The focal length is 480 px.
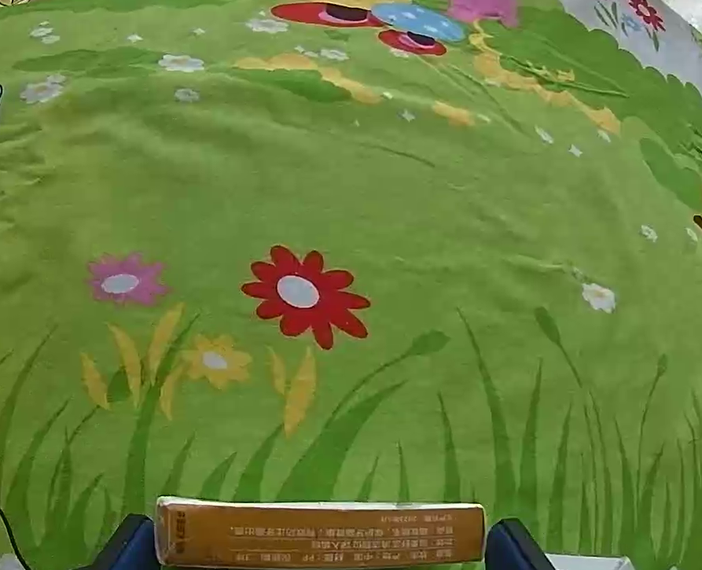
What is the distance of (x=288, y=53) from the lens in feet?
0.702

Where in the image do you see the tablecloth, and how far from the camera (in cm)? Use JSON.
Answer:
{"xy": [330, 177], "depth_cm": 18.2}

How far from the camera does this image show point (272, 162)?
0.584 ft

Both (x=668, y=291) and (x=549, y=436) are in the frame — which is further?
(x=668, y=291)

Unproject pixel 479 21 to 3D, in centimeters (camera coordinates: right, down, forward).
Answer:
(8.4, -17.8, 27.9)

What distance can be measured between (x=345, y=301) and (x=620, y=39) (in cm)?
35.4

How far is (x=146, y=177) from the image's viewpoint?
162 millimetres

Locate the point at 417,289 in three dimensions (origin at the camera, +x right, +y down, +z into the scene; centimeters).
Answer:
(2.3, 0.1, 16.8)

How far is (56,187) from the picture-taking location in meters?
0.152

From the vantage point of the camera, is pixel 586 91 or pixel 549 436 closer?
pixel 549 436

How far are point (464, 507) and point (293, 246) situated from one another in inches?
3.90

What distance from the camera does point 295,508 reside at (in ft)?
0.319

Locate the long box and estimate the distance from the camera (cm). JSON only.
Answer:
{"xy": [322, 536], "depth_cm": 9.6}

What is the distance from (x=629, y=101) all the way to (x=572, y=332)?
223mm

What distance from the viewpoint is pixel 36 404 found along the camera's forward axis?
11.7cm

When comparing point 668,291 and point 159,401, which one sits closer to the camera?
point 159,401

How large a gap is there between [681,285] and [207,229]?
0.235m

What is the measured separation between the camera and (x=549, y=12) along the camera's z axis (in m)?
0.305

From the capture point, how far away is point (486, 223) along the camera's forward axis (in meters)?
0.192
